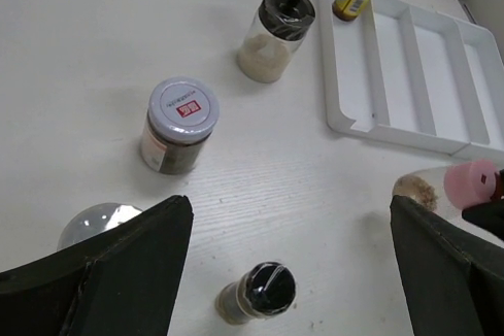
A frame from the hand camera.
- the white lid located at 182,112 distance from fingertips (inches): 9.2
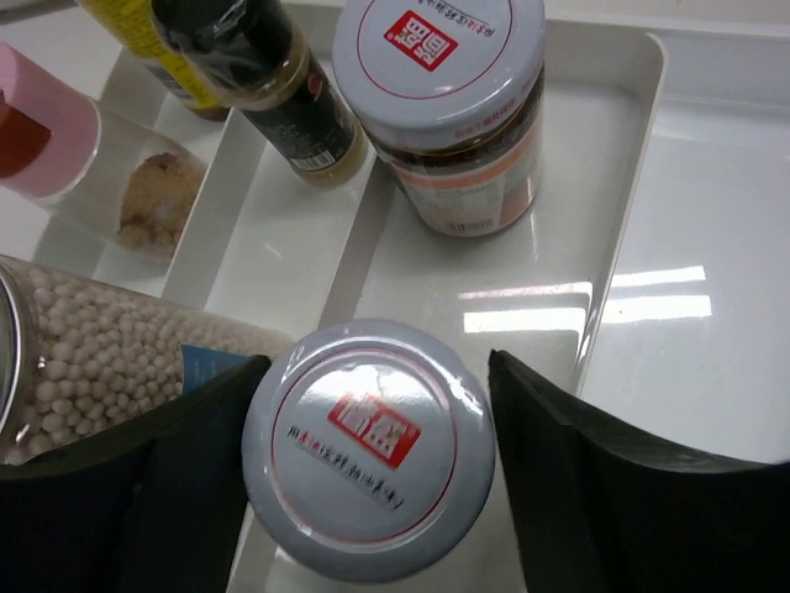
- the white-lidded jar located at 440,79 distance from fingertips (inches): 3.3
